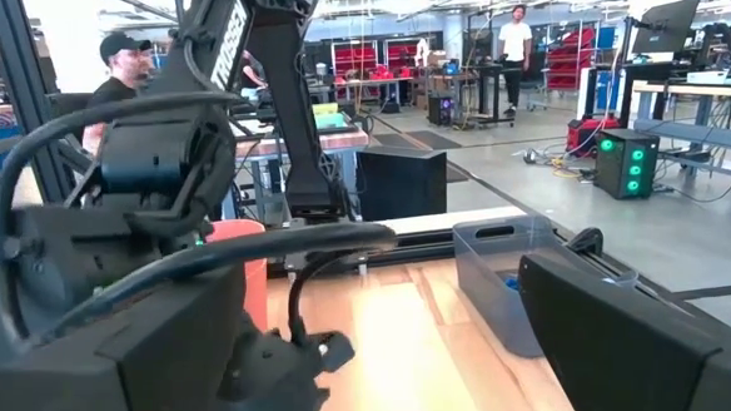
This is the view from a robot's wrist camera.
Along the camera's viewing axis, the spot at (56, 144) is 20.2 in out.
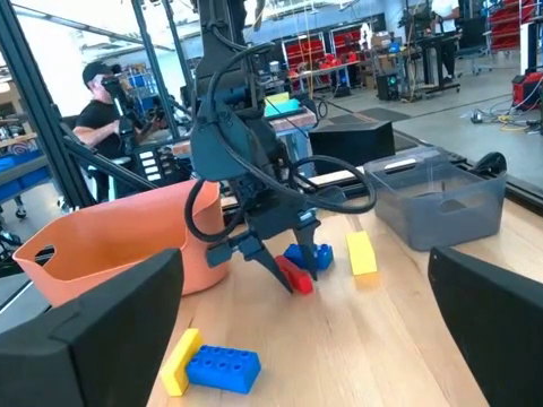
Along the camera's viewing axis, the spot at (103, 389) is 2.6 in out.
